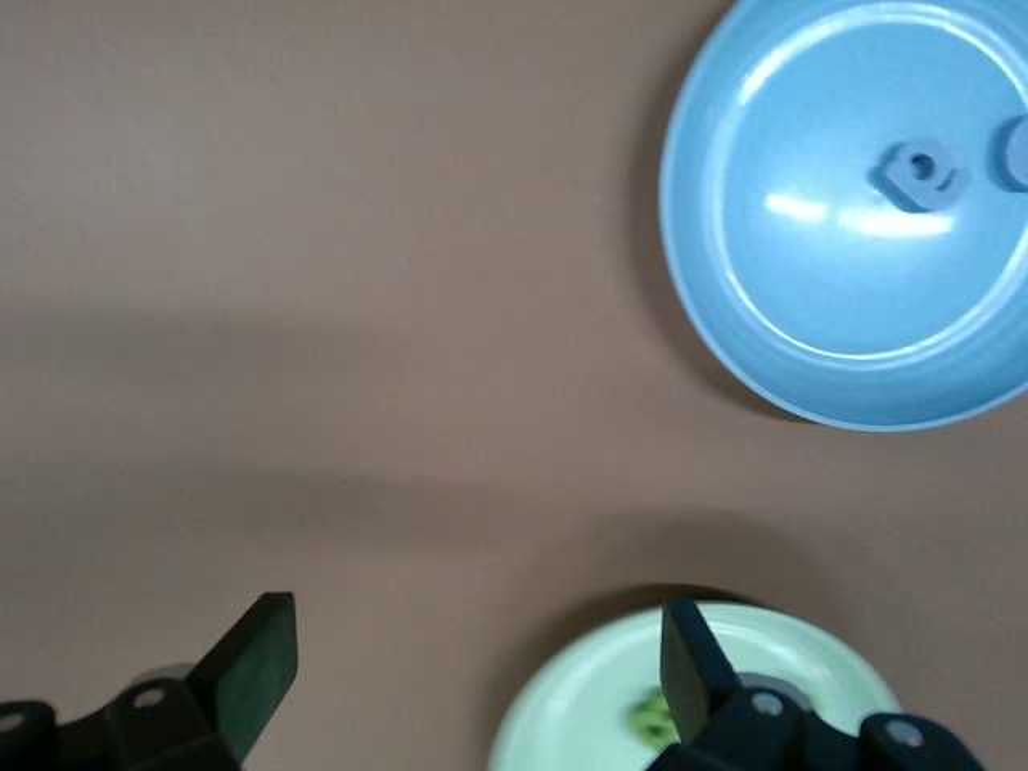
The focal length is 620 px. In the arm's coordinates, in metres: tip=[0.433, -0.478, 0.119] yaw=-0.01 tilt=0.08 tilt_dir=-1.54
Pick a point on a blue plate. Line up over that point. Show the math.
Blue plate: pixel (707, 307)
Where the gripper would land: (495, 484)
Offset right in the picture ≈ 0.090 m
Offset up in the picture ≈ 0.079 m
Picture right, in the arm's axes = (cos(yaw), sin(yaw)) = (cos(-0.01), sin(-0.01)) = (1.000, -0.010)
Picture up, in the arm's axes = (-sin(yaw), cos(yaw)) = (0.010, 1.000)
Move = offset right × picture right + offset up × picture up = 0.090 × (1.000, -0.010) + 0.079 × (0.010, 1.000) = (0.091, 0.078) m
Target = tip + move = (0.433, -0.478) + (0.091, 0.078) = (0.524, -0.400) m
Distance to move = √(0.091² + 0.078²) = 0.120 m
Lined up before the move (within 0.02 m)? 0.120 ≥ 0.02, so no
